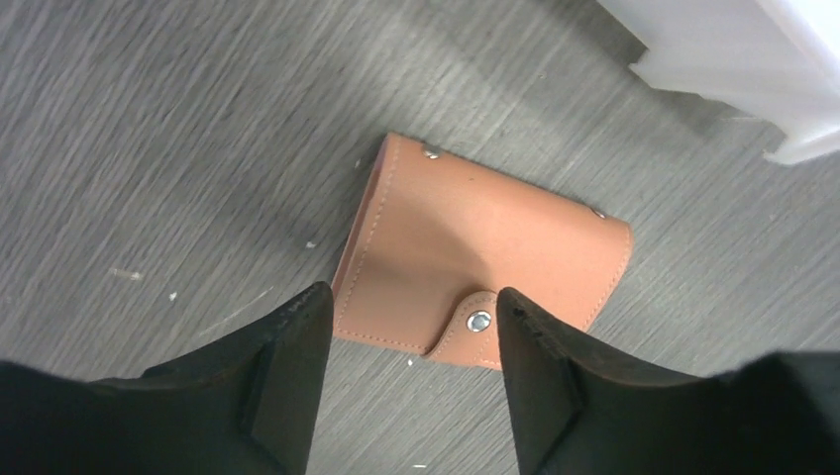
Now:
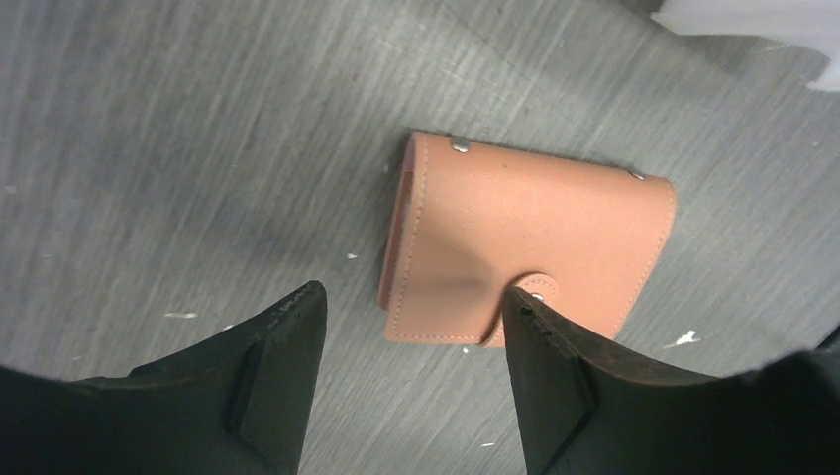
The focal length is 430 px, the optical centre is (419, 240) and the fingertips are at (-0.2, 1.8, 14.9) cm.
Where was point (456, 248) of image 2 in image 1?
[412, 251]
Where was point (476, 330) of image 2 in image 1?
[422, 339]
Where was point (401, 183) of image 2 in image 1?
[370, 181]
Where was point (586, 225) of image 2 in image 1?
[543, 251]
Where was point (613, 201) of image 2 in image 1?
[572, 233]
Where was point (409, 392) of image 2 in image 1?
[346, 396]
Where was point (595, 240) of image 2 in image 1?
[550, 269]
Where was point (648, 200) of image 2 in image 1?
[606, 238]
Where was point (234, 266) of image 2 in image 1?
[190, 233]
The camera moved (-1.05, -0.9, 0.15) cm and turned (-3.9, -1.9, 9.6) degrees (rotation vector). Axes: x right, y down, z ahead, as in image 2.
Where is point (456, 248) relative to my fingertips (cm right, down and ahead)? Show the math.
Same point in image 1: (412, 251)
Lens distortion: small
Corrected for the turn = (412, 251) rotated by (3.9, 1.9, -9.6) degrees = (426, 222)
Shift in x = 426 - 456 = -30 px
Pixels from centre = 426 - 419 = 7 px
Depth = (focal length * move right - pixels from centre * move ahead) / shift = (430 * (-1.05) - 7 * 0.15) / (-30) = (-451.5 - 1.05) / (-30) = -452.55 / (-30) = 15.1 cm
Right of the camera = (x - centre x) * depth / focal length = (456 - 419) * 15.1 / 430 = 1.3 cm
Down from the camera = (y - centre y) * depth / focal length = (248 - 240) * 15.1 / 430 = 0.3 cm
From the fingertips = (right, down, depth) - fingertips = (1.3, 0.3, 15.1) - (-0.2, 1.8, 14.9) = (1.5, -1.5, 0.2) cm
Between the fingers? maybe
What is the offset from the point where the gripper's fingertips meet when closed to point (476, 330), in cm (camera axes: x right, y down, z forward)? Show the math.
Same point in image 1: (422, 339)
Lens distortion: small
Corrected for the turn = (422, 339) rotated by (3.9, 1.9, -9.6) degrees = (450, 306)
Shift in x = 450 - 476 = -26 px
Pixels from centre = 450 - 419 = 31 px
Depth = (focal length * move right - pixels from centre * move ahead) / shift = (430 * (-1.05) - 31 * 0.15) / (-26) = (-451.5 - 4.65) / (-26) = -456.15 / (-26) = 17.5 cm
Right of the camera = (x - centre x) * depth / focal length = (476 - 419) * 17.5 / 430 = 2.3 cm
Down from the camera = (y - centre y) * depth / focal length = (330 - 240) * 17.5 / 430 = 3.7 cm
From the fingertips = (right, down, depth) - fingertips = (2.3, 3.7, 17.5) - (-0.2, 1.8, 14.9) = (2.5, 1.9, 2.6) cm
Between the fingers? no
